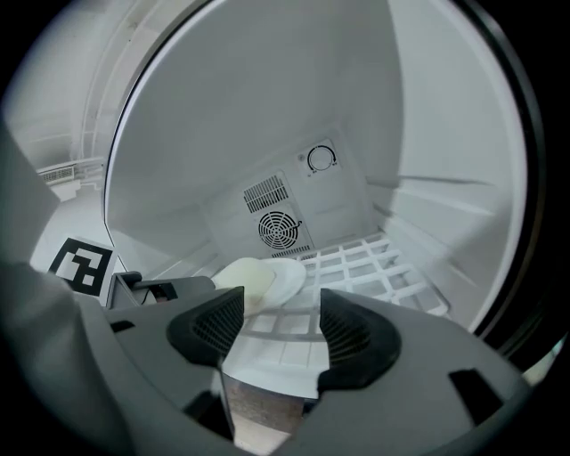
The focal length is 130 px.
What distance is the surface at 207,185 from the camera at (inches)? about 8.7 inches
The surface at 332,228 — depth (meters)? about 0.239 meters
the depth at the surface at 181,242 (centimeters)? about 24.1 centimeters
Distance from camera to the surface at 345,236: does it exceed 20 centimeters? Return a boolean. true
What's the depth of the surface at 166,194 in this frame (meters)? about 0.161 meters
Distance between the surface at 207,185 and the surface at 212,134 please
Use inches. about 5.5 inches
